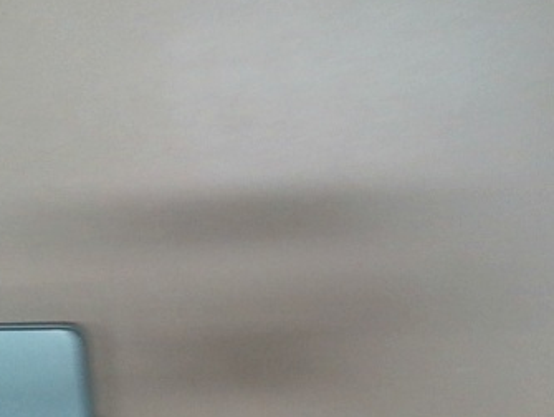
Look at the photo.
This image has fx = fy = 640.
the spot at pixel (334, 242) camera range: 37.0 centimeters.
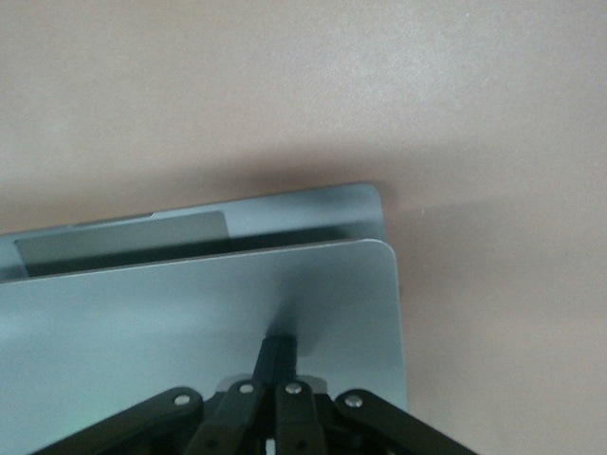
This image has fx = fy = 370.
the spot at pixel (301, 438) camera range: 8.7 centimeters.
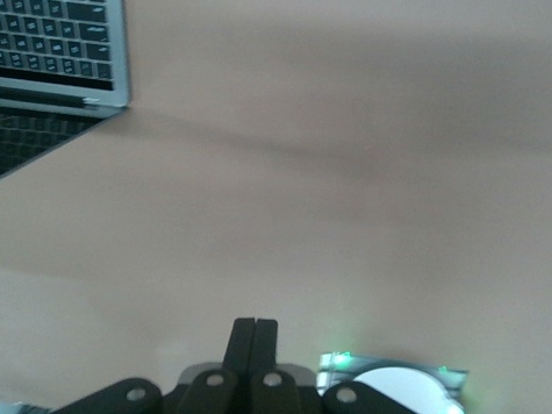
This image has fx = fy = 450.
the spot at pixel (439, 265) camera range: 53.2 centimeters.
